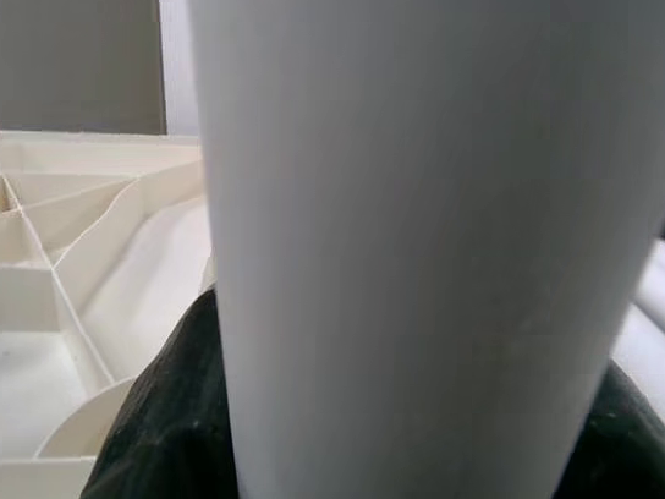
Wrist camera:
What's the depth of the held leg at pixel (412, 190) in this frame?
The depth is 4.6 centimetres.
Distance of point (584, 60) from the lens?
Somewhere near 4.2 centimetres.
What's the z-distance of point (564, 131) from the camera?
About 4.4 centimetres.
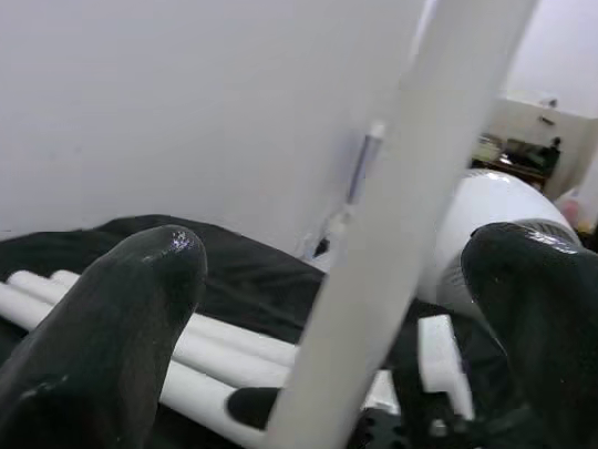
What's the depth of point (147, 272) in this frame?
The depth is 7.5 centimetres.
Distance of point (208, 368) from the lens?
Somewhere near 39.4 centimetres.
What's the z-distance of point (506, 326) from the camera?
About 8.3 centimetres.
